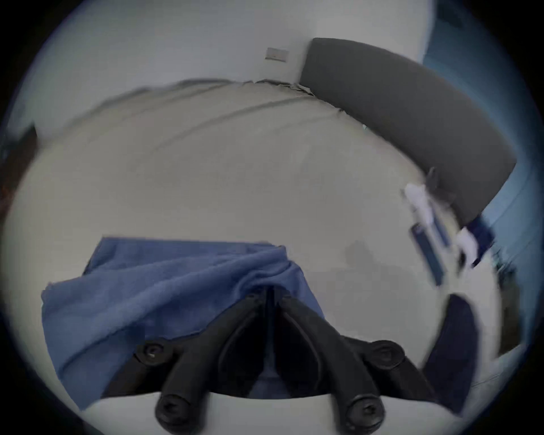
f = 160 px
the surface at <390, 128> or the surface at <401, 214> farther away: the surface at <390, 128>
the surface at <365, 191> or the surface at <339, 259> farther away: the surface at <365, 191>
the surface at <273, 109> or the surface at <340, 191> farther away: the surface at <273, 109>
